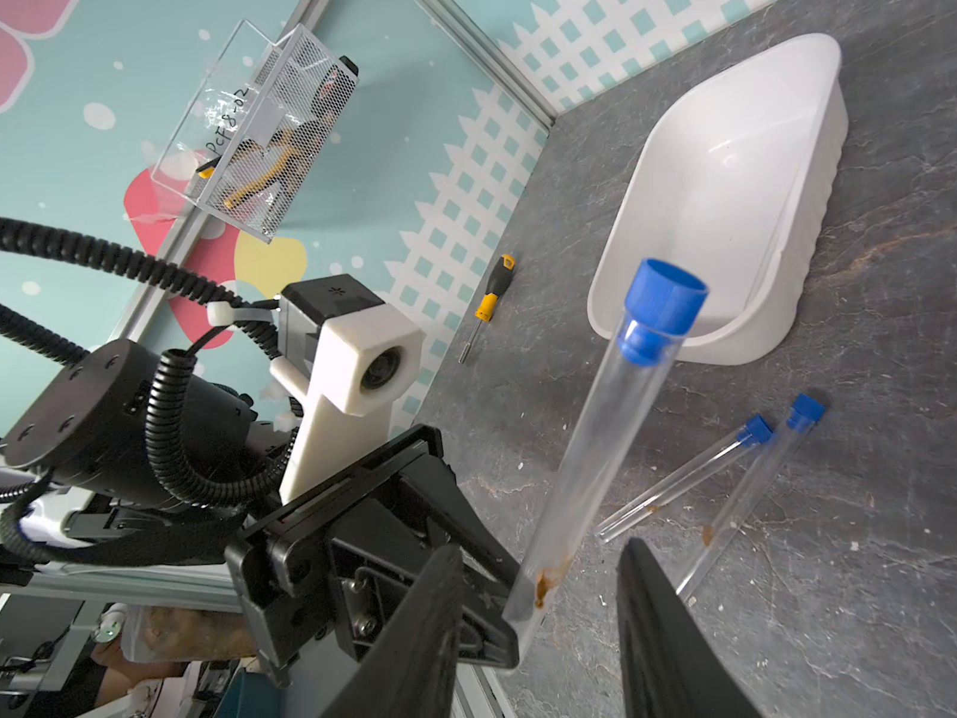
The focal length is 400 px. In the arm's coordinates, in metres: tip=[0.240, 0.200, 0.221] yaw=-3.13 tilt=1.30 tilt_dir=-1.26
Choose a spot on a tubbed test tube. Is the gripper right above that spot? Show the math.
Tubbed test tube: at (748, 437)
Where the gripper would land: (838, 656)
Gap right in the image: about -0.003 m
Gap up in the image: about 0.112 m
Image right, in the arm's axes = (cos(yaw), sin(yaw)) = (cos(-3.13), sin(-3.13)) = (-1.000, -0.012)
Image up, in the arm's axes = (-sin(yaw), cos(yaw)) = (0.012, -1.000)
Move = gap right * image right + gap up * image up = -0.003 * (-1.000, -0.012) + 0.112 * (0.012, -1.000) = (0.004, -0.112) m
Goal = tip + move = (0.240, 0.200) + (0.004, -0.112) = (0.244, 0.088) m
Distance to move = sqrt(0.004^2 + (-0.112)^2) = 0.112 m
Lined up (within 0.02 m)? 0.112 >= 0.02, so no
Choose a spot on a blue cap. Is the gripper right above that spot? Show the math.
Blue cap: at (808, 410)
Where the gripper would land: (838, 656)
Gap right in the image: about 0.036 m, ignoring height (the point only appears left of the landing spot because of the viewpoint)
Gap up in the image: about 0.115 m
Image right, in the arm's axes = (cos(yaw), sin(yaw)) = (cos(-3.13), sin(-3.13)) = (-1.000, -0.012)
Image up, in the arm's axes = (-sin(yaw), cos(yaw)) = (0.012, -1.000)
Move = gap right * image right + gap up * image up = 0.036 * (-1.000, -0.012) + 0.115 * (0.012, -1.000) = (-0.035, -0.115) m
Goal = tip + move = (0.240, 0.200) + (-0.035, -0.115) = (0.205, 0.085) m
Distance to move = sqrt((-0.035)^2 + (-0.115)^2) = 0.120 m
Lined up (within 0.02 m)? 0.120 >= 0.02, so no
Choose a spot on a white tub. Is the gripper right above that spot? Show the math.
White tub: at (724, 203)
Where the gripper would land: (838, 656)
Gap right in the image: about 0.048 m, ignoring height (the point only appears left of the landing spot because of the viewpoint)
Gap up in the image: about 0.322 m
Image right, in the arm's axes = (cos(yaw), sin(yaw)) = (cos(-3.13), sin(-3.13)) = (-1.000, -0.012)
Image up, in the arm's axes = (-sin(yaw), cos(yaw)) = (0.012, -1.000)
Move = gap right * image right + gap up * image up = 0.048 * (-1.000, -0.012) + 0.322 * (0.012, -1.000) = (-0.044, -0.323) m
Goal = tip + move = (0.240, 0.200) + (-0.044, -0.323) = (0.196, -0.123) m
Distance to move = sqrt((-0.044)^2 + (-0.323)^2) = 0.326 m
Lined up (within 0.02 m)? 0.326 >= 0.02, so no
